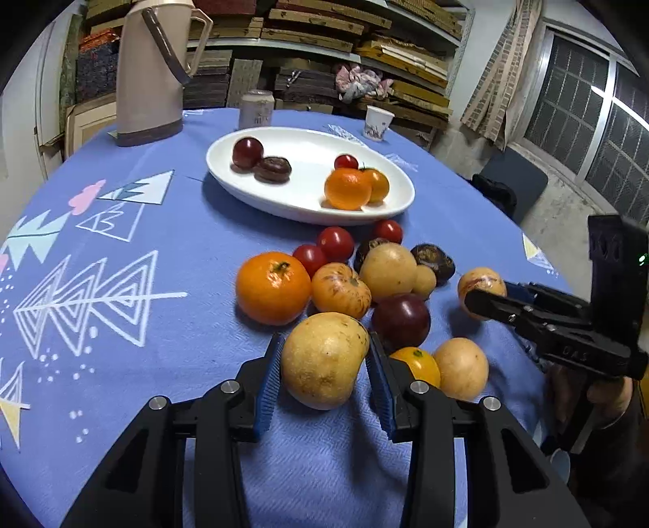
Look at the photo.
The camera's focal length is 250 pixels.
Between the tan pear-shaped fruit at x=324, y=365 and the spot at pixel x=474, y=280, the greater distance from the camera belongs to the spot at pixel x=474, y=280.
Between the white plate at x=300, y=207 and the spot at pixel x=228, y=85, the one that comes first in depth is the white plate at x=300, y=207.
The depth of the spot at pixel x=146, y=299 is 14 centimeters.
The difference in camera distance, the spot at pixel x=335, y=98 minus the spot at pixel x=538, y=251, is 89 centimeters.
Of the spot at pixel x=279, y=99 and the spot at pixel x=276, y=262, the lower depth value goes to the spot at pixel x=276, y=262.
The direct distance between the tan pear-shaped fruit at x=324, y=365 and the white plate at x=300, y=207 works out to 13 centimeters.
